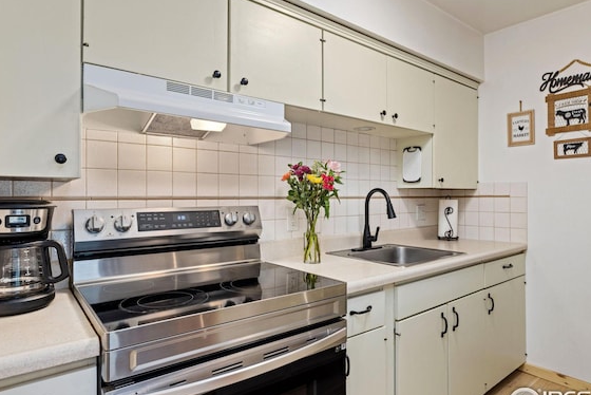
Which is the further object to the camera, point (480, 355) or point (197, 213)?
point (480, 355)

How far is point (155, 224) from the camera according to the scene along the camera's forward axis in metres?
1.48

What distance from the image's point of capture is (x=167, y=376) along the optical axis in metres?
0.92

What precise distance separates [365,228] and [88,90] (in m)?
1.60

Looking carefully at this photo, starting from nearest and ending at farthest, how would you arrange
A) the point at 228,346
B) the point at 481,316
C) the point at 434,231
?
1. the point at 228,346
2. the point at 481,316
3. the point at 434,231

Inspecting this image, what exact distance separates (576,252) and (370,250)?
4.34 feet

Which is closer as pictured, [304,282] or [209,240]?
[304,282]

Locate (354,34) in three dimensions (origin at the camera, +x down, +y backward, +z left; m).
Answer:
(-0.82, -1.90, -0.30)

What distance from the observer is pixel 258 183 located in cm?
190

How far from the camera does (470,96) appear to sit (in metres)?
2.71

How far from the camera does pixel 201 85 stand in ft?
4.54

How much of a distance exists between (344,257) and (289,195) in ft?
1.61

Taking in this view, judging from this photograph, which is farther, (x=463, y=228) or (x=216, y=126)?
(x=463, y=228)

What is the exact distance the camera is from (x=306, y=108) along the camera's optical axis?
1689 millimetres

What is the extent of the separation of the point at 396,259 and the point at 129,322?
1771 millimetres

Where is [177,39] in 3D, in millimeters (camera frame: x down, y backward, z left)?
(-557, -1335, 415)

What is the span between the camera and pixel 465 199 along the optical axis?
2891 mm

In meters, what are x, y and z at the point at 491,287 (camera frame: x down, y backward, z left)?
(0.54, -2.20, -1.16)

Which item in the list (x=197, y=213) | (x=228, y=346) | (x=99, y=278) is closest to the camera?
(x=228, y=346)

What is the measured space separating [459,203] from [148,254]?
2.39 meters

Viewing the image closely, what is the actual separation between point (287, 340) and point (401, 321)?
0.68 meters

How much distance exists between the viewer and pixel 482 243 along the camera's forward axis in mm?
2549

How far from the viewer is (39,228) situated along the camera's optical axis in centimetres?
116
